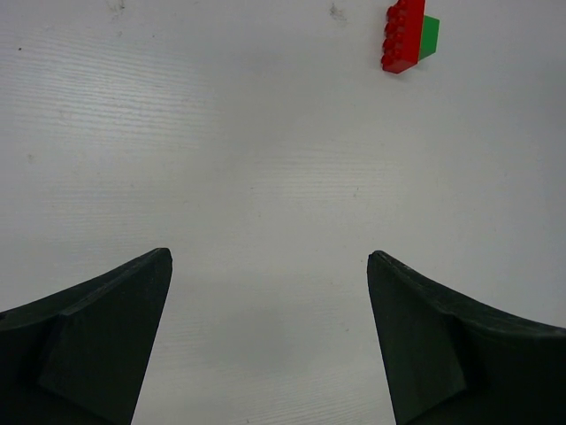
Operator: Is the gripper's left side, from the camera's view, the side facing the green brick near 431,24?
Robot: no
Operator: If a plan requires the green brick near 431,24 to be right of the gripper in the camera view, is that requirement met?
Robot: yes
